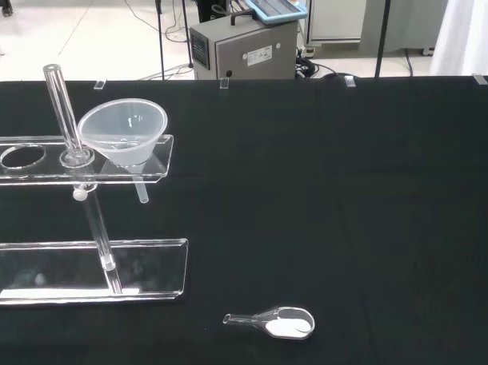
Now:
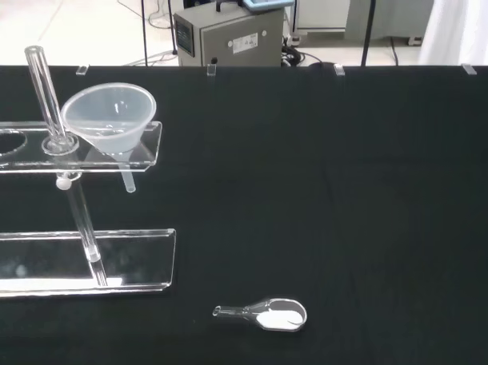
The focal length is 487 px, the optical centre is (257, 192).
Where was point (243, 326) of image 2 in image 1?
[252, 333]
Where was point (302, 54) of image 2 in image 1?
[317, 66]
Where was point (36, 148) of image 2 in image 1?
[54, 161]
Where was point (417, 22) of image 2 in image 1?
[430, 33]
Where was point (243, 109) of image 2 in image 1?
[255, 121]
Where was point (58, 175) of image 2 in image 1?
[75, 186]
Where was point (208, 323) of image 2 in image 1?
[218, 331]
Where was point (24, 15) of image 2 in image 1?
[45, 31]
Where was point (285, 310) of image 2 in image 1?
[293, 318]
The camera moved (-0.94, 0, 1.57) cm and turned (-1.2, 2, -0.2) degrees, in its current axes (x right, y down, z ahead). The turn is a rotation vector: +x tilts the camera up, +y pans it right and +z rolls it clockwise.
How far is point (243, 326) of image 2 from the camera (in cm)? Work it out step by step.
In image 1: (252, 333)
Lens distortion: small
Without the rotation = (252, 333) rotated by (1.2, -2, 0.2) degrees = (235, 322)
Shift in x = 235 - 243 = -8 px, too small to triangulate
Depth by eye ≈ 55.5 cm
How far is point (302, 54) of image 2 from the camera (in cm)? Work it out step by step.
In image 1: (317, 66)
Lens distortion: small
Without the rotation = (317, 66) rotated by (1.2, -2, 0.2) degrees = (301, 56)
Shift in y = 56 - 54 = 2 px, too small to triangulate
Depth by eye ≈ 261.6 cm
